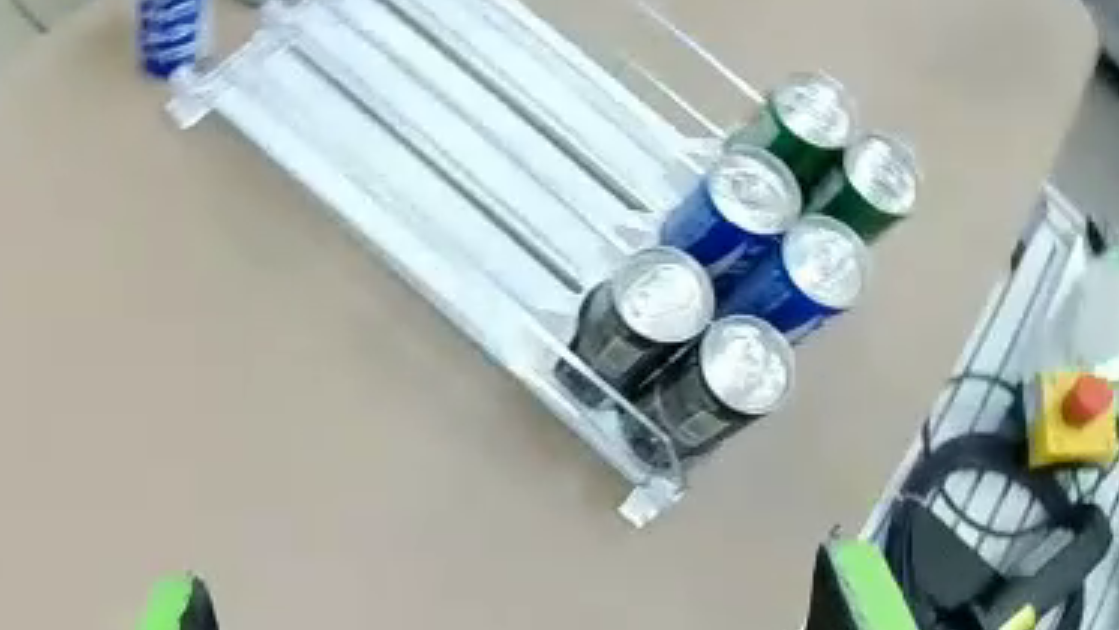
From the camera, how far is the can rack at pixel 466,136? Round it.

68 cm.

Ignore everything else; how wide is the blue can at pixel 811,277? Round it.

4 cm.

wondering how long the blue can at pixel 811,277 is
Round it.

7 cm.

